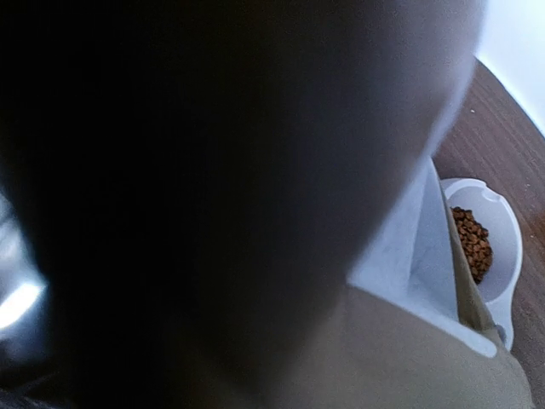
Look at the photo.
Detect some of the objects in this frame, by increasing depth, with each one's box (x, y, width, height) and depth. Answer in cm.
1. brown kibble: [452, 207, 41, 77]; 26.3 cm
2. white pet food bowl: [441, 179, 82, 170]; 26.8 cm

